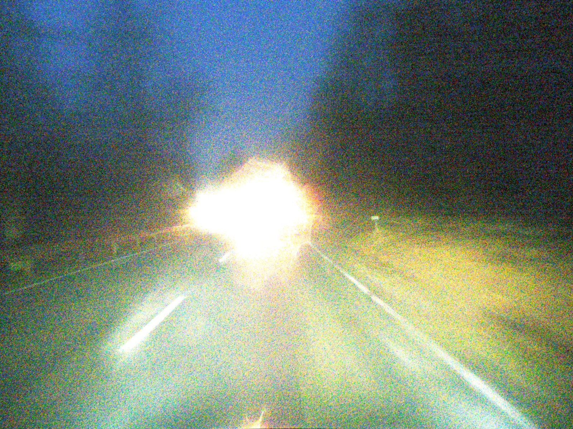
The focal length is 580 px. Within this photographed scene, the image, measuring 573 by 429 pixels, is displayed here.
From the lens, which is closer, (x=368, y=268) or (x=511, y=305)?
(x=511, y=305)

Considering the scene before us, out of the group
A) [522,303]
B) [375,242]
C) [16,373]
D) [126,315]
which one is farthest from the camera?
[375,242]

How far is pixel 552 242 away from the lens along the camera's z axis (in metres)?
12.7

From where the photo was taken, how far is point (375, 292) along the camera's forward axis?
1141 cm

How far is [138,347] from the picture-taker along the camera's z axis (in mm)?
6830

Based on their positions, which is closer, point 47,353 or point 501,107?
point 47,353

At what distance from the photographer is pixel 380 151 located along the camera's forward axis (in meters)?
38.9

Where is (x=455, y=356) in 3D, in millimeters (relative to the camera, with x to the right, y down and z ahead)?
(1857, 1488, 6352)

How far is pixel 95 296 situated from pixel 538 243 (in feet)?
31.6

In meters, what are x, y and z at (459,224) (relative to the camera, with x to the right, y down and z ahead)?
(6.46, 0.37, 21.57)

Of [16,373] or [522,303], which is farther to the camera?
[522,303]

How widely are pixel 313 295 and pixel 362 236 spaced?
1533cm

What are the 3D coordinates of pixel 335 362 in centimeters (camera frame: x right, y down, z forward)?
(54, 155, 636)

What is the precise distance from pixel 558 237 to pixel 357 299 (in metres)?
6.69

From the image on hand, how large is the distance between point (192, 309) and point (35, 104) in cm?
1743

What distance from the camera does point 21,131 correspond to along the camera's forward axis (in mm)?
20431

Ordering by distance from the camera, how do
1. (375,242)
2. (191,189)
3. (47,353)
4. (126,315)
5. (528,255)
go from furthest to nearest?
1. (191,189)
2. (375,242)
3. (528,255)
4. (126,315)
5. (47,353)

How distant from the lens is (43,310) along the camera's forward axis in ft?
31.0

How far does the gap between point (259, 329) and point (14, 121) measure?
1621cm

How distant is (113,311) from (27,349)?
8.82ft

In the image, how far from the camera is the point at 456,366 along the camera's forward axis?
6295mm

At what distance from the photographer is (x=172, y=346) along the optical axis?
6903 mm

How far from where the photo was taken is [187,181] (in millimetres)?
60190
